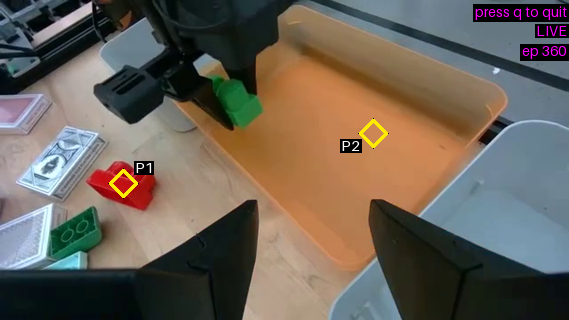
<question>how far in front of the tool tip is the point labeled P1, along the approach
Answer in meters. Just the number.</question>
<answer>0.169</answer>
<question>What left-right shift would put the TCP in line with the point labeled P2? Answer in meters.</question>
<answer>0.079 right</answer>
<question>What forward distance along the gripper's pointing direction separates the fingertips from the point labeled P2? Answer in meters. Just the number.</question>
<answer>0.190</answer>
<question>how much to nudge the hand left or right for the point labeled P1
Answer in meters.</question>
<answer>0.178 left</answer>
